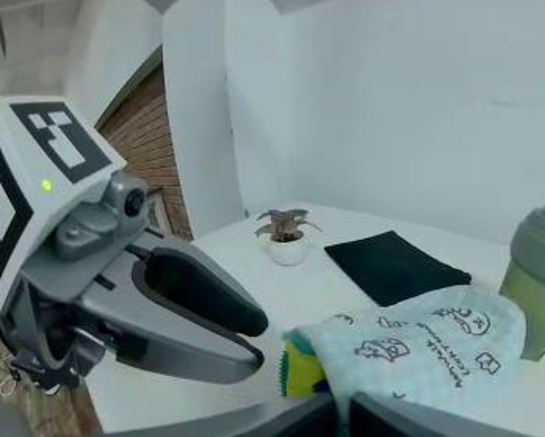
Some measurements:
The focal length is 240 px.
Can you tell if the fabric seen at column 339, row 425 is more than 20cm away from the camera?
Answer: nope
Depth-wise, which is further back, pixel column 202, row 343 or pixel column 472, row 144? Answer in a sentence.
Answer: My answer is pixel column 472, row 144.
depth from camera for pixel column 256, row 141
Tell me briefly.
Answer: Maybe 68.9cm.
